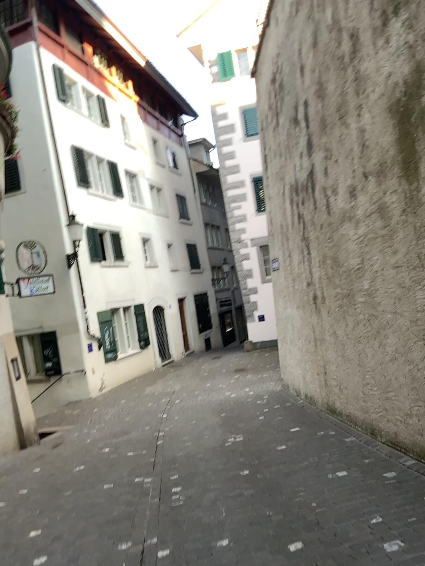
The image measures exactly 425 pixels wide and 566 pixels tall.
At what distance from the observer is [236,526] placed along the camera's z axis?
10.7 feet

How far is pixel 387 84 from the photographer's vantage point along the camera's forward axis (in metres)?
3.76

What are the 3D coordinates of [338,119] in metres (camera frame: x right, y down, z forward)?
(1.34, -1.66, 4.95)

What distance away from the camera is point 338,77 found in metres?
4.85

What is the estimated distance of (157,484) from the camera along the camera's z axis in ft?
14.8

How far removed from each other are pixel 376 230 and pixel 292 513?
242cm

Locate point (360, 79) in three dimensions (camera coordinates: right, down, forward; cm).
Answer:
(136, -180, 430)

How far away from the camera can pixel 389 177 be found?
3.88 metres

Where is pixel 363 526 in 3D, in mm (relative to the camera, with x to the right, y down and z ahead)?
(929, 1530, 2891)

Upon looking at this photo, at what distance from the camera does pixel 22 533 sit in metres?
3.72

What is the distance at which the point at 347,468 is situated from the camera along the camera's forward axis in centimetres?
400

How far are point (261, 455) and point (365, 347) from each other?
1534 millimetres

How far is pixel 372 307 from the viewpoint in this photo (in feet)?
14.5

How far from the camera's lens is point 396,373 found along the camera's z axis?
4293 mm
